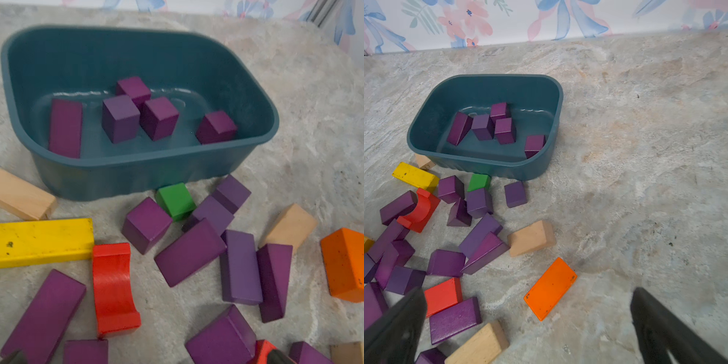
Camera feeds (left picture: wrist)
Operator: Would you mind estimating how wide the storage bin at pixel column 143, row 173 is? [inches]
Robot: 6.5 in
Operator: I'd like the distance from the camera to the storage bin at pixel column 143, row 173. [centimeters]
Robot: 20.4 cm
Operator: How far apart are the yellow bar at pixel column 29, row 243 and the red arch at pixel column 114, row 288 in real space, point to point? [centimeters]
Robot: 7.0 cm
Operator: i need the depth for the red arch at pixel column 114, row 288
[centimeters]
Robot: 18.7 cm
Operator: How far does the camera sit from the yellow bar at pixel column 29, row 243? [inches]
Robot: 7.3 in
